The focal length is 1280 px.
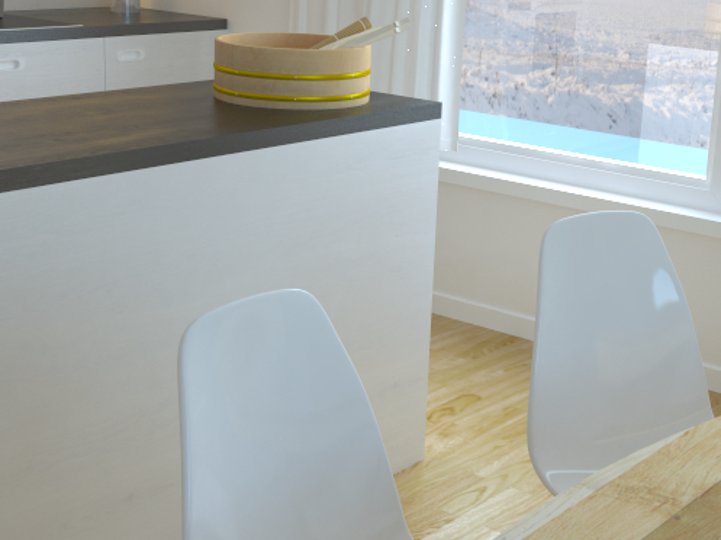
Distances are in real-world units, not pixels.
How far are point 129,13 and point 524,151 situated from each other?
5.65ft

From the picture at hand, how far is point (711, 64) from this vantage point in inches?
151

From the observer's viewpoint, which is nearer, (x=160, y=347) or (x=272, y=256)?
(x=160, y=347)

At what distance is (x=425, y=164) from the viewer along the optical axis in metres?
3.14

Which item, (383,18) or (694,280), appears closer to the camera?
(694,280)

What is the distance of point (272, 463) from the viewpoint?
176 centimetres

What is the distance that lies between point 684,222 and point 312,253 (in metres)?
1.46

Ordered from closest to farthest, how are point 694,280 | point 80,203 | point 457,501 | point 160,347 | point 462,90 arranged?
point 80,203 < point 160,347 < point 457,501 < point 694,280 < point 462,90

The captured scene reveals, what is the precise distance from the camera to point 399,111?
302 centimetres

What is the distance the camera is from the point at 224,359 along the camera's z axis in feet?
5.56

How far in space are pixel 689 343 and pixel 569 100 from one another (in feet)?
6.42

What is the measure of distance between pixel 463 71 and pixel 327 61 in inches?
62.3

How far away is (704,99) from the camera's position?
3884 millimetres

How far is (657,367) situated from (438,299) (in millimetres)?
2246

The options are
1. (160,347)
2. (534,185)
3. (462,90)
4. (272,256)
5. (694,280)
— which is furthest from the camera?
(462,90)

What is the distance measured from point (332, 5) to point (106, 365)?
2.35 m

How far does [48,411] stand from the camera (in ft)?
7.87

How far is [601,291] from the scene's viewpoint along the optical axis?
2.30 metres

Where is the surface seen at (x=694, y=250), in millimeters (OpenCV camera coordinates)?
(1027, -60, 3902)

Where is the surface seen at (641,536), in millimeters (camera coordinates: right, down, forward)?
(325, 307, 1477)

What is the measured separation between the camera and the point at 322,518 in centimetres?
182

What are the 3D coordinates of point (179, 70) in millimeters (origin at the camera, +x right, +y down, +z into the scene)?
(-682, -753, 4868)

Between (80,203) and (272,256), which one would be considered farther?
(272,256)
